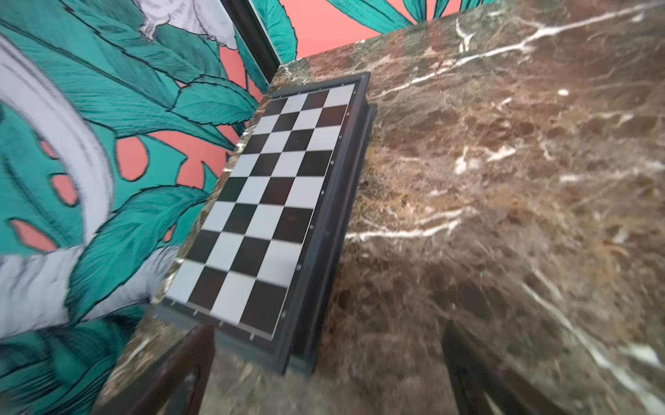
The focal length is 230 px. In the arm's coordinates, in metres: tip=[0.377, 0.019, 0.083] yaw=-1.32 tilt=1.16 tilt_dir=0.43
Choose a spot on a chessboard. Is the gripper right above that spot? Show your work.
Chessboard: pixel (248, 281)
Going straight down, the gripper lands at: (365, 355)
Offset right in the picture ≈ -0.070 m
Offset up in the picture ≈ 0.041 m
Picture right, in the arm's axes = (cos(yaw), sin(yaw)) = (cos(-1.32), sin(-1.32)) = (0.248, -0.969)
Picture up, in the arm's axes = (-sin(yaw), cos(yaw)) = (0.969, 0.248)
Move = offset right × picture right + offset up × picture up = -0.070 × (0.248, -0.969) + 0.041 × (0.969, 0.248) = (0.022, 0.078) m
Goal = tip + move = (0.377, 0.019) + (0.022, 0.078) = (0.399, 0.097) m
Length of the move = √(0.022² + 0.078²) = 0.081 m
Lined up (within 0.02 m)? 0.081 ≥ 0.02, so no
